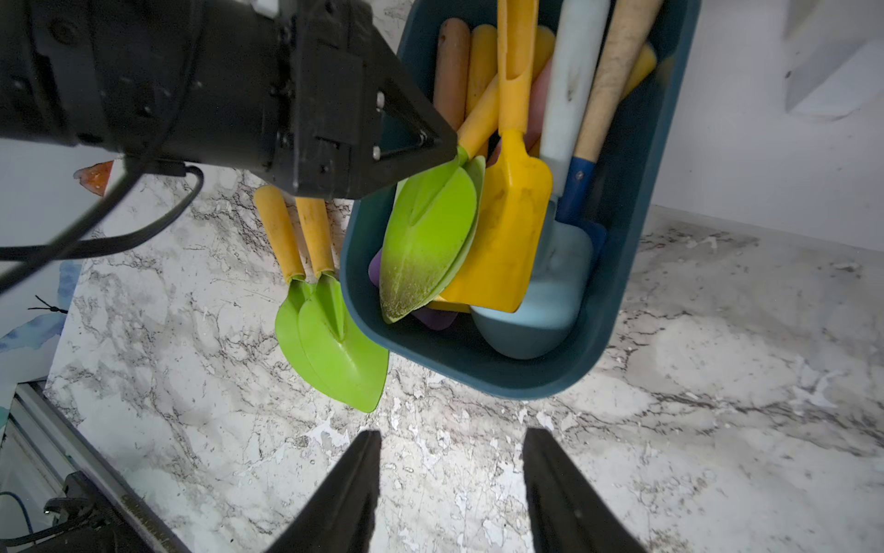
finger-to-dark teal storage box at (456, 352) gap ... 9.8 cm
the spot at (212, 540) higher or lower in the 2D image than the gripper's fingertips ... Lower
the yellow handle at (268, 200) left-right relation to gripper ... Left
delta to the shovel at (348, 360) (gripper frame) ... Left by 7.7 cm, down by 7.9 cm and forward by 13.0 cm
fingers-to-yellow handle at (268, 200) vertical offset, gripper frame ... Up by 1.5 cm
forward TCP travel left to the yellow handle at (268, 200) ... 22.7 cm
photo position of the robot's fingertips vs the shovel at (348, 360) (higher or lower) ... Lower
